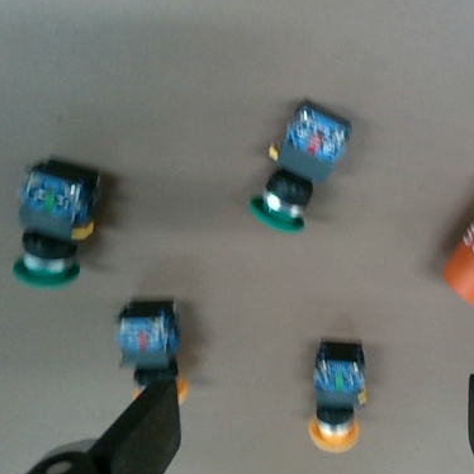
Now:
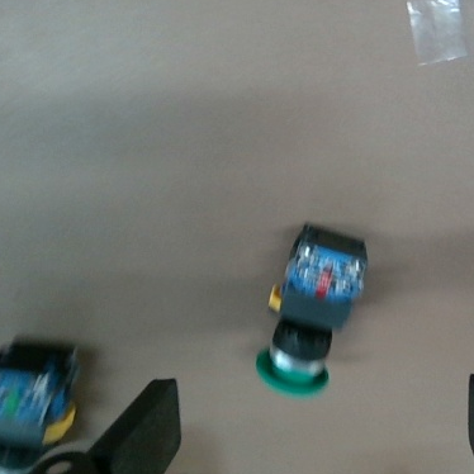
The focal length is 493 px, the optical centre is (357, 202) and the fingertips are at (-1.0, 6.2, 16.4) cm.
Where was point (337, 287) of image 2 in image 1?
[325, 148]
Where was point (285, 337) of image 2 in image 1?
[277, 183]
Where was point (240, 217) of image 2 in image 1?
[254, 84]
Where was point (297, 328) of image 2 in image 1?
[287, 177]
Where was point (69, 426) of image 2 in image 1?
[89, 233]
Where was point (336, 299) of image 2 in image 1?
[323, 157]
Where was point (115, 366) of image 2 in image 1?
[131, 195]
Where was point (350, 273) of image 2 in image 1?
[336, 138]
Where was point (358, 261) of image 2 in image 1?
[343, 131]
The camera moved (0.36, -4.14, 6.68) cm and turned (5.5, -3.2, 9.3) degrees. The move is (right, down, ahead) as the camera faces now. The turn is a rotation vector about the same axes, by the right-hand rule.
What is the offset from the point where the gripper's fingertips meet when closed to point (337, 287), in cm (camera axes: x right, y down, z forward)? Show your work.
Same point in image 1: (325, 148)
Lens distortion: small
Without the rotation = (325, 148) rotated by (-5.5, 3.2, -9.3) degrees = (348, 199)
Parallax in y = 199 - 287 = -88 px
Pixels from centre = 199 - 202 = -3 px
Depth = (focal length * move down - pixels from centre * move ahead) / parallax = (493 * (-4.14) - (-3) * 6.68) / (-88) = (-2041.02 - (-20.04)) / (-88) = -2020.98 / (-88) = 23.0 cm
Right of the camera = (x - centre x) * depth / focal length = (337 - 357) * 23.0 / 493 = -0.9 cm
Down from the camera = (y - centre y) * depth / focal length = (287 - 202) * 23.0 / 493 = 4.0 cm
From the fingertips = (right, down, depth) - fingertips = (-0.9, 4.0, 23.0) - (-1.0, 6.2, 16.4) = (0.1, -2.2, 6.6) cm
If I closed now, would that point be between the fingertips? no
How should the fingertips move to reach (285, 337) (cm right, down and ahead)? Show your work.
Same point in image 1: (277, 183)
Lens distortion: small
Without the rotation = (277, 183) rotated by (-5.5, 3.2, -9.3) degrees = (307, 241)
Parallax in y = 241 - 337 = -96 px
Pixels from centre = 241 - 202 = 39 px
Depth = (focal length * move down - pixels from centre * move ahead) / parallax = (493 * (-4.14) - 39 * 6.68) / (-96) = (-2041.02 - 260.52) / (-96) = -2301.54 / (-96) = 24.0 cm
Right of the camera = (x - centre x) * depth / focal length = (285 - 357) * 24.0 / 493 = -3.5 cm
Down from the camera = (y - centre y) * depth / focal length = (337 - 202) * 24.0 / 493 = 6.6 cm
From the fingertips = (right, down, depth) - fingertips = (-3.5, 6.6, 24.0) - (-1.0, 6.2, 16.4) = (-2.5, 0.4, 7.6) cm
If I closed now, would that point be between the fingertips? no
